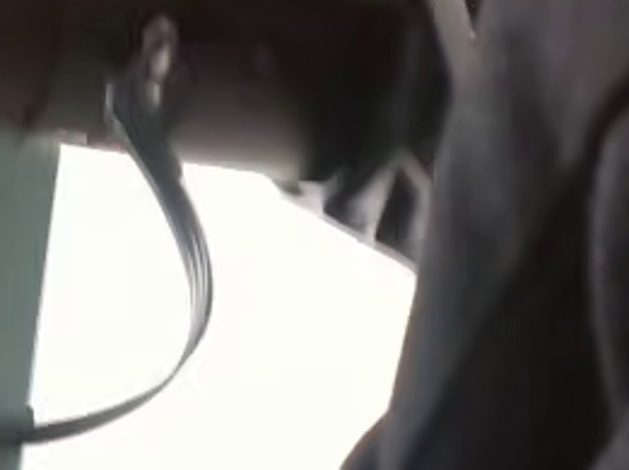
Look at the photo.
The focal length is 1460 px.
* **range offset pixel (136, 372) behind pixel (220, 22):** 34.7 centimeters.
* **farther from lens, pixel (78, 329) or pixel (210, 10):** Pixel (78, 329).
* **pixel (425, 1) distance from viewpoint:** 23.8 centimeters.
* **depth of pixel (384, 87):** 24.4 centimeters.
* **distance pixel (210, 10) to pixel (425, 1):** 3.4 centimeters.
* **range to pixel (39, 20):** 22.3 centimeters.
